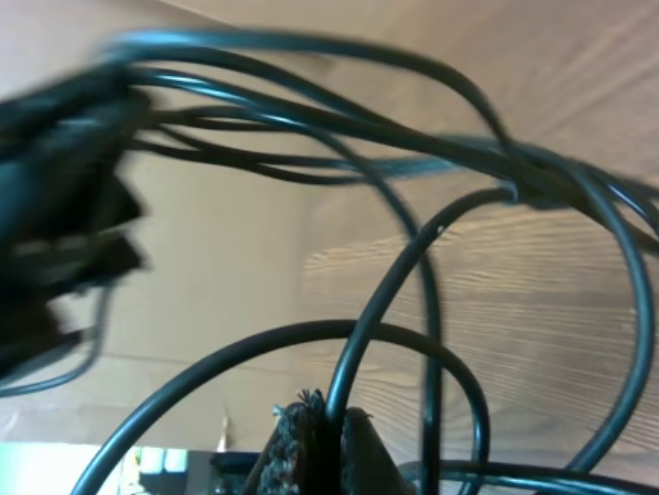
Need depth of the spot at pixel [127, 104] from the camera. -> 15.4 cm
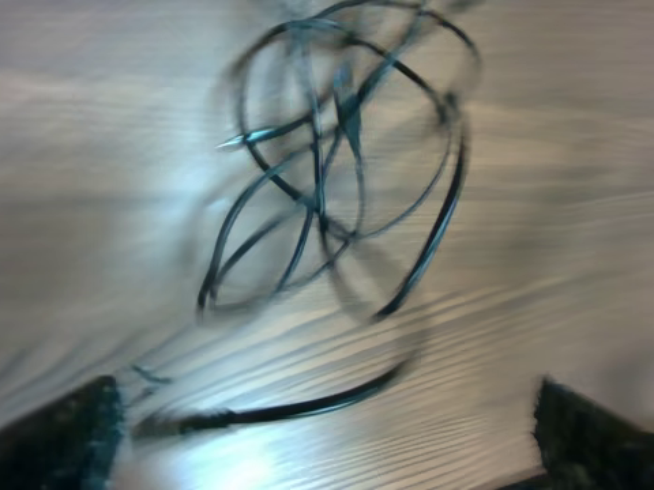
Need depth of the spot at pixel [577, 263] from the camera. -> 45.7 cm
